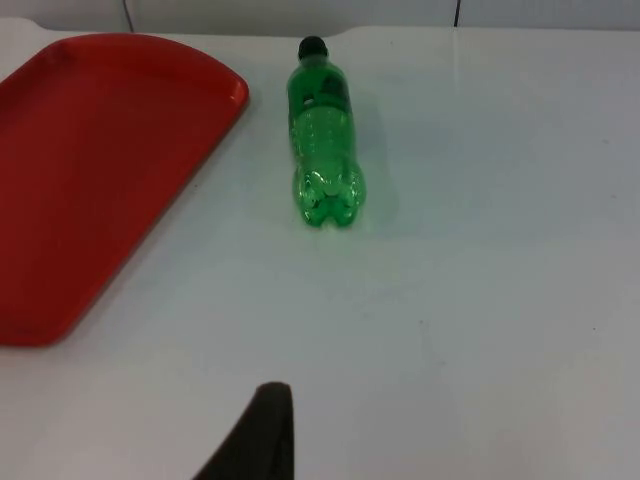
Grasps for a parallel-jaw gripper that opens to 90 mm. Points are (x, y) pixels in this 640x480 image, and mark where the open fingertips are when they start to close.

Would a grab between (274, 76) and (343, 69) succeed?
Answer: No

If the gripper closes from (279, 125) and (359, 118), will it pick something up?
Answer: Yes

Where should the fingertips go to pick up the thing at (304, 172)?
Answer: [[276, 120], [361, 113]]

